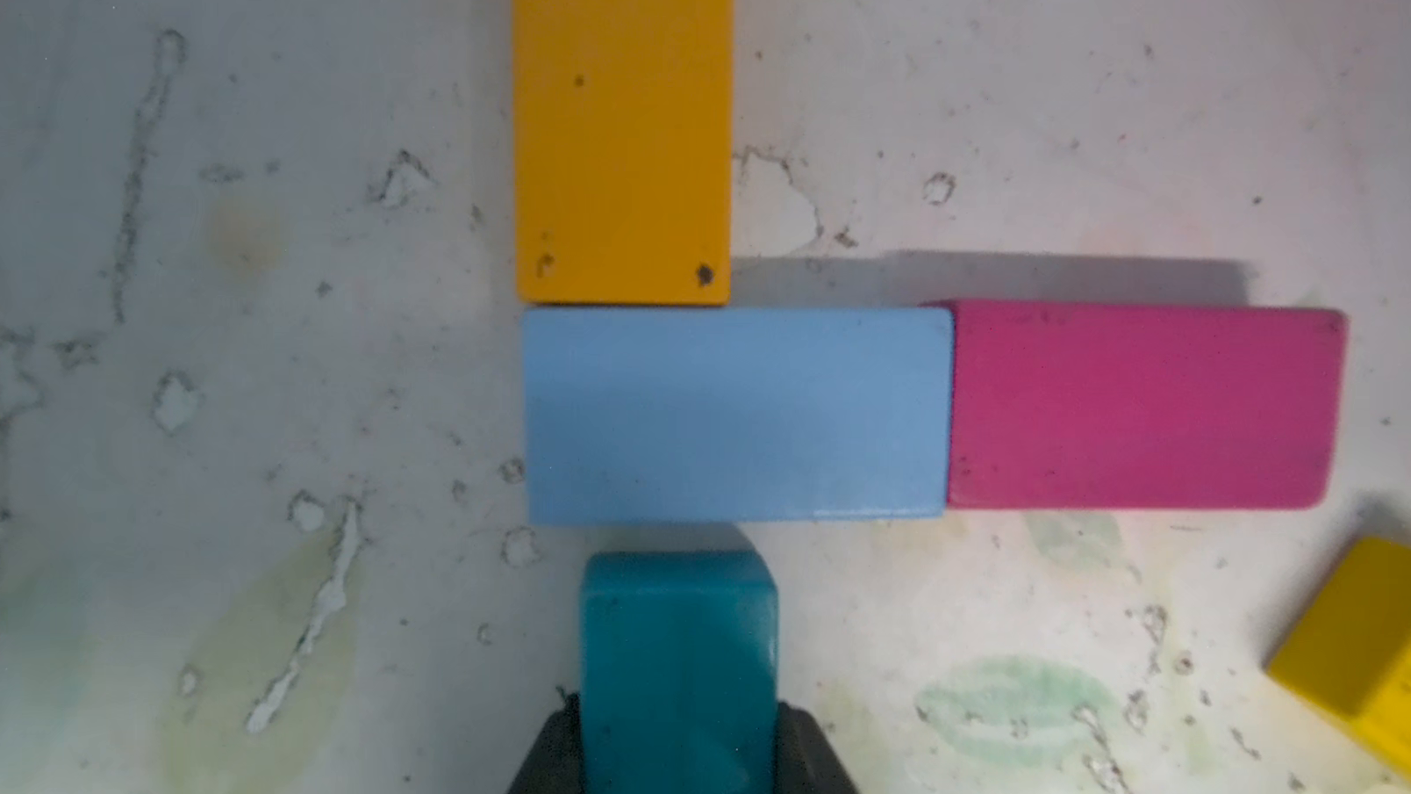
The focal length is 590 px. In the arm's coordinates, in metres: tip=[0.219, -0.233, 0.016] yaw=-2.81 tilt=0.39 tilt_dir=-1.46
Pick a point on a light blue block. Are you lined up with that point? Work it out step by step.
Light blue block: at (737, 416)
Spot straight below the gripper: (682, 704)
Offset right in the image ≈ 0.006 m
Offset up in the image ≈ 0.045 m
Image right, in the arm's axes = (cos(yaw), sin(yaw)) = (cos(-2.81), sin(-2.81)) = (-0.946, -0.326)
Image up, in the arm's axes = (-sin(yaw), cos(yaw)) = (0.326, -0.946)
Move = offset right × image right + offset up × image up = 0.006 × (-0.946, -0.326) + 0.045 × (0.326, -0.946) = (0.009, -0.045) m
Goal = tip + move = (0.219, -0.233) + (0.009, -0.045) = (0.228, -0.278) m
Length of the move = √(0.009² + (-0.045)²) = 0.046 m
Lined up (within 0.02 m)? 0.046 ≥ 0.02, so no
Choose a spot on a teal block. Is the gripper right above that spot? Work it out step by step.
Teal block: at (678, 696)
Spot straight below the gripper: (682, 704)
Offset right in the image ≈ -0.002 m
Offset up in the image ≈ 0.009 m
Image right, in the arm's axes = (cos(yaw), sin(yaw)) = (cos(-2.81), sin(-2.81)) = (-0.946, -0.326)
Image up, in the arm's axes = (-sin(yaw), cos(yaw)) = (0.326, -0.946)
Move = offset right × image right + offset up × image up = -0.002 × (-0.946, -0.326) + 0.009 × (0.326, -0.946) = (0.005, -0.008) m
Goal = tip + move = (0.219, -0.233) + (0.005, -0.008) = (0.224, -0.241) m
Length of the move = √(0.005² + (-0.008)²) = 0.009 m
Lined up (within 0.02 m)? 0.009 < 0.02, so yes
